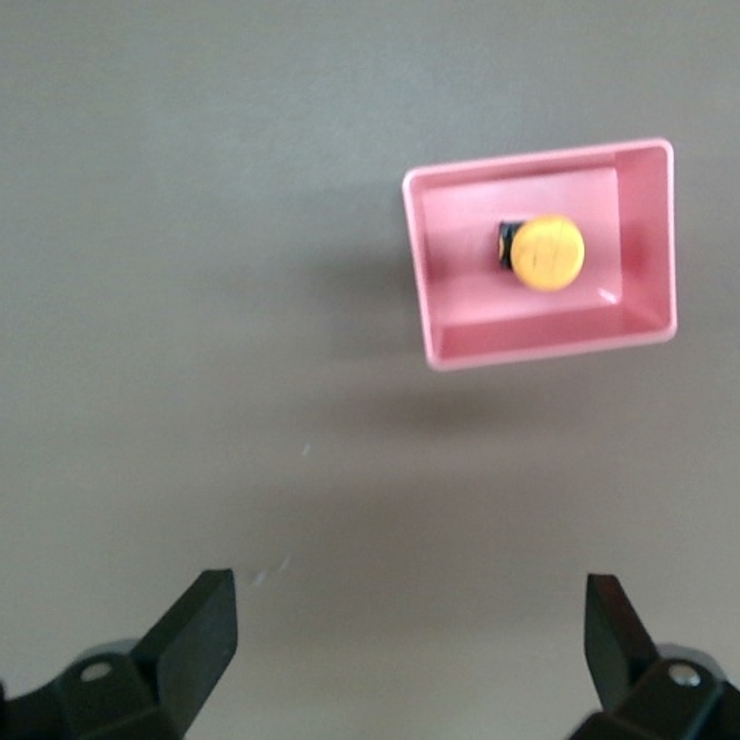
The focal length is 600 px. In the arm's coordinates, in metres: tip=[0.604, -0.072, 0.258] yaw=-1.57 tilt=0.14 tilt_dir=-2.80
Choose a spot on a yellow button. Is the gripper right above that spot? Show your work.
Yellow button: at (544, 255)
Where the gripper would land: (417, 367)
Error right in the image ≈ 0.069 m
Error up in the image ≈ 0.079 m
Image right, in the arm's axes = (cos(yaw), sin(yaw)) = (cos(-1.57), sin(-1.57)) = (0.001, -1.000)
Image up, in the arm's axes = (-sin(yaw), cos(yaw)) = (1.000, 0.001)
Move = error right * image right + error up * image up = 0.069 * (0.001, -1.000) + 0.079 * (1.000, 0.001) = (0.079, -0.069) m
New position = tip + move = (0.604, -0.072) + (0.079, -0.069) = (0.683, -0.141) m
Length of the move = sqrt(0.079^2 + (-0.069)^2) = 0.105 m
Lined up (within 0.02 m)? 0.105 >= 0.02, so no
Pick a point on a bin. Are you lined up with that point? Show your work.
Bin: at (645, 248)
Where the gripper would land: (417, 367)
Error right in the image ≈ 0.140 m
Error up in the image ≈ 0.080 m
Image right, in the arm's axes = (cos(yaw), sin(yaw)) = (cos(-1.57), sin(-1.57)) = (0.001, -1.000)
Image up, in the arm's axes = (-sin(yaw), cos(yaw)) = (1.000, 0.001)
Move = error right * image right + error up * image up = 0.140 * (0.001, -1.000) + 0.080 * (1.000, 0.001) = (0.080, -0.140) m
New position = tip + move = (0.604, -0.072) + (0.080, -0.140) = (0.684, -0.212) m
Length of the move = sqrt(0.080^2 + (-0.140)^2) = 0.161 m
Lined up (within 0.02 m)? 0.161 >= 0.02, so no
